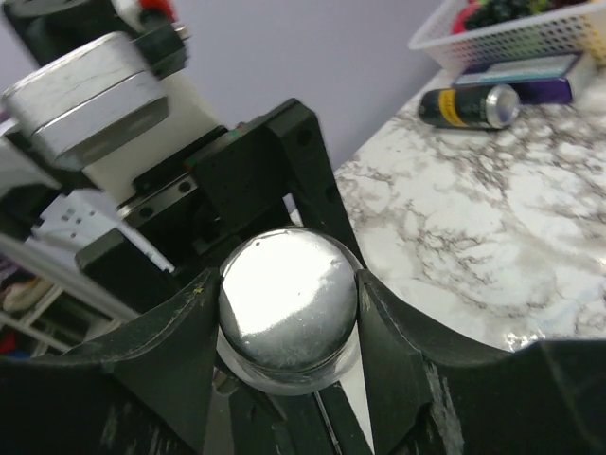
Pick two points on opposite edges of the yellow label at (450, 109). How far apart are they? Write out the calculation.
Physical size ≈ 5.4 cm
Edges: (444, 90), (455, 125)
Size in pixels = √((455 - 444)² + (125 - 90)²) = 37 px
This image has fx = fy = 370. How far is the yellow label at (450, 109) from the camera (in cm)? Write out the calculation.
Distance from the camera = focal length × physical size / size in pixels = 370 × 5.4 / 37 = 54.0 cm
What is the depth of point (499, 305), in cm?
35.4
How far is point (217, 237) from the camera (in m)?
0.20
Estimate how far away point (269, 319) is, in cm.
13.0
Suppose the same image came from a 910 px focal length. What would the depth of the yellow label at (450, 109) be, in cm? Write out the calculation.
Distance from the camera = focal length × physical size / size in pixels = 910 × 5.4 / 37 = 132.8 cm
